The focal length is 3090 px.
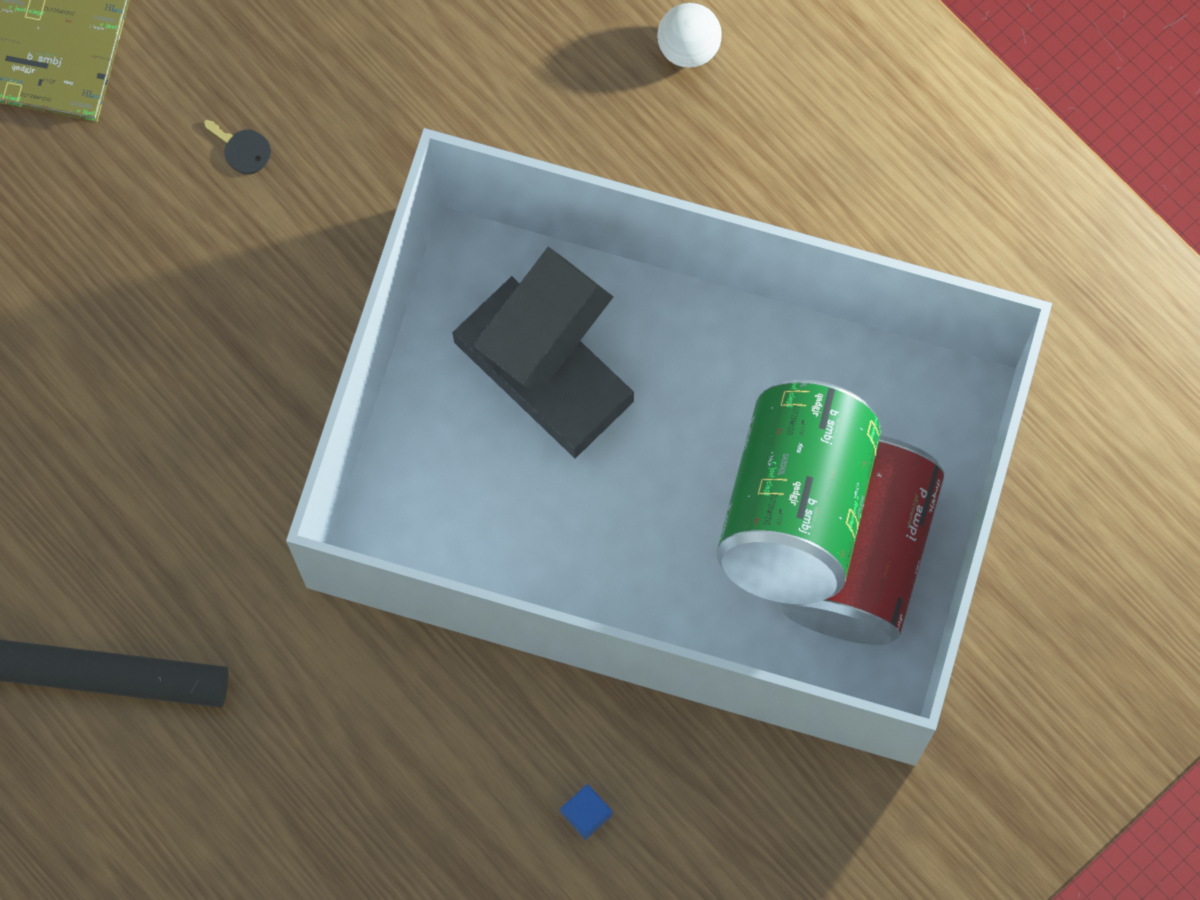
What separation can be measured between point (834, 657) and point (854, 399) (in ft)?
0.58

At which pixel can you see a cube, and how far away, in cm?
[586,812], 180.3 cm

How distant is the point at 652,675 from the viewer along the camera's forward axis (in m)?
1.80

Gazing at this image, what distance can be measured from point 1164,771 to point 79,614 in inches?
25.79

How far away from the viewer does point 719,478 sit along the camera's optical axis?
1.88 metres

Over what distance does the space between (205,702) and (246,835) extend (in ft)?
0.27

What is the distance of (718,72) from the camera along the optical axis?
6.392ft

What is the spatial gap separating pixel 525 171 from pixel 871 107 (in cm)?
25.4

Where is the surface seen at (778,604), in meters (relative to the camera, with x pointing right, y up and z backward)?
(0.107, -0.093, -1.854)

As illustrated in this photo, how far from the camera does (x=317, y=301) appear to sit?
1909mm

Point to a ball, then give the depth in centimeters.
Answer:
(689,35), 191.4 centimeters

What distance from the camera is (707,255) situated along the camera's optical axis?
186.3 centimetres

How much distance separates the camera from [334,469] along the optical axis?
1.81 meters

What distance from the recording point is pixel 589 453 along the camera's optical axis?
6.167ft

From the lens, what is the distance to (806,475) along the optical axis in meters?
1.72

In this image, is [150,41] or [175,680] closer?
[175,680]

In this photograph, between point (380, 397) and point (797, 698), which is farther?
point (380, 397)

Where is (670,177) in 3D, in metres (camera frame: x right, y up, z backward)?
(0.044, 0.170, -1.930)
